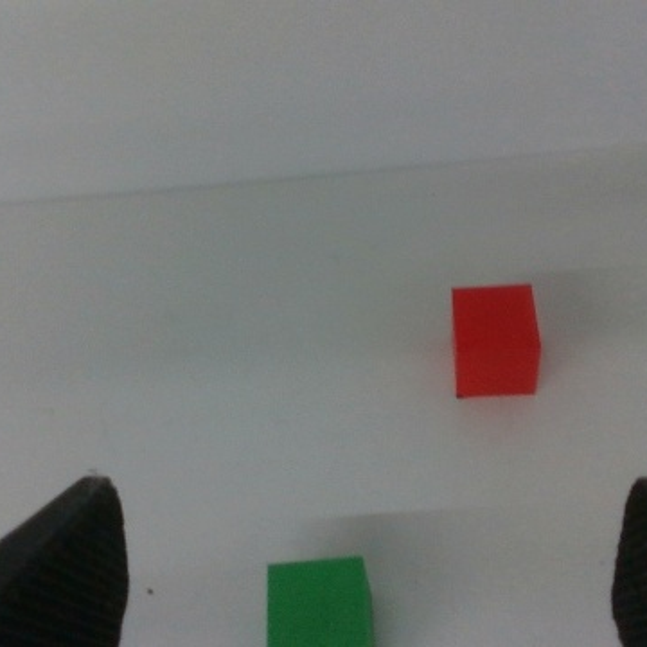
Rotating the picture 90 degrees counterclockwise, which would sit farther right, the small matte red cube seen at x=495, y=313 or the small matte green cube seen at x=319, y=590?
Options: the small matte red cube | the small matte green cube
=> the small matte green cube
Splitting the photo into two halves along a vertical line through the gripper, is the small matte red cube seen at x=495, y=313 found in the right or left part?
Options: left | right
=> right
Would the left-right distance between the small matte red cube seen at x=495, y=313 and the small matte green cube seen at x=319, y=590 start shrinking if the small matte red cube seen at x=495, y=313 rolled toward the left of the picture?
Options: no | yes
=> yes
